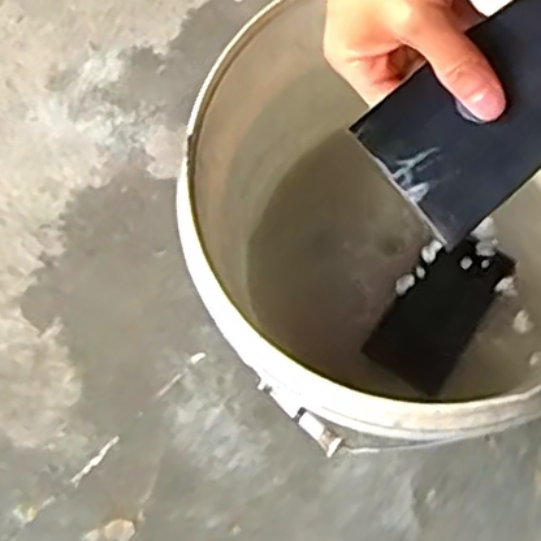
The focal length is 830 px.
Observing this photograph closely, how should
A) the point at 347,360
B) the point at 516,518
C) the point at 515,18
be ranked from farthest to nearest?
the point at 516,518 > the point at 347,360 > the point at 515,18

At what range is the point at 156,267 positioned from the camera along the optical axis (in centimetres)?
88.8

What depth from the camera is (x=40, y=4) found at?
0.995 meters

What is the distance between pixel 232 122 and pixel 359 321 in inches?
8.05

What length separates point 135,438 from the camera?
2.755ft

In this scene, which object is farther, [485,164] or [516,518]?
[516,518]

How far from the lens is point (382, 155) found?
387 mm

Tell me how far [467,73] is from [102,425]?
597mm

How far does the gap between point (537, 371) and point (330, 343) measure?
0.544ft

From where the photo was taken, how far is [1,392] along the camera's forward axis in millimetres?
873

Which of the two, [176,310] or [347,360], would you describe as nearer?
[347,360]

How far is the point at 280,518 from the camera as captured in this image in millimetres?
803

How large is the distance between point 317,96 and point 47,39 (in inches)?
17.73

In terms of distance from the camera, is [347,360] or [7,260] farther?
[7,260]

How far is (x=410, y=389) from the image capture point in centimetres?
67.8

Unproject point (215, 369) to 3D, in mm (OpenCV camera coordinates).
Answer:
(-53, 96, 850)

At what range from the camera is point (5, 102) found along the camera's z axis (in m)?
0.960

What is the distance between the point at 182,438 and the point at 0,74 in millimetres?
470

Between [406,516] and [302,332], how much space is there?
9.28 inches

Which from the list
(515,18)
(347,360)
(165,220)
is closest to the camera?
(515,18)

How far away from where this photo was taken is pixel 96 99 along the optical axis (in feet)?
3.123

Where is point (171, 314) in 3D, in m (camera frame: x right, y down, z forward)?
(-0.100, 0.042, 0.871)

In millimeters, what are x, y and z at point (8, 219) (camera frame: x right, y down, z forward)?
(-279, -58, 919)
